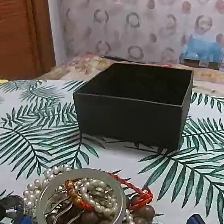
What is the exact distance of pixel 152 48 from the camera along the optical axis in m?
2.14

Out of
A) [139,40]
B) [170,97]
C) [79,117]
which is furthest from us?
[139,40]

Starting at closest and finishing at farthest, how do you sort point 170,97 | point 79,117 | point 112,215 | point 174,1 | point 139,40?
point 112,215 < point 79,117 < point 170,97 < point 174,1 < point 139,40

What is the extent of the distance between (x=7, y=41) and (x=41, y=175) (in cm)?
118.0

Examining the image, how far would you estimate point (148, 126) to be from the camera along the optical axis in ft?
0.84

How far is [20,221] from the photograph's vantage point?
0.316 feet

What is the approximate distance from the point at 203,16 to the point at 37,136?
6.577 feet

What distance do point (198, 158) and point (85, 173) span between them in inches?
5.09

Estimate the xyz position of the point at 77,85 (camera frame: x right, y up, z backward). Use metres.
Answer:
(-0.066, 0.053, -0.456)

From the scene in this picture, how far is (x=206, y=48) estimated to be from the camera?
1.89 m

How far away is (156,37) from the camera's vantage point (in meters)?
2.08

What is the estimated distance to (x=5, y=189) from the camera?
21.9 centimetres

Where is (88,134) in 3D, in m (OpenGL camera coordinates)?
(-0.031, -0.029, -0.298)

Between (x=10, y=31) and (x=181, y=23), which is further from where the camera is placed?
(x=181, y=23)

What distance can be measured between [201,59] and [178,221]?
6.211ft

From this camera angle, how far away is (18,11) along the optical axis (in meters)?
1.23

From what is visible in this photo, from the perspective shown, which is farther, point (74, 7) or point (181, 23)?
point (74, 7)

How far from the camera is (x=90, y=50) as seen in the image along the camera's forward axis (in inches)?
93.55

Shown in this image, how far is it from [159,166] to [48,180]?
0.375 ft

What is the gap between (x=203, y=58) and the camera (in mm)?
1847

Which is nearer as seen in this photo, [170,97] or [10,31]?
[170,97]

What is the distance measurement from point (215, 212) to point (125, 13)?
2156 millimetres

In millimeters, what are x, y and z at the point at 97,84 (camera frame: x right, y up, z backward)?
(-20, 39, -331)
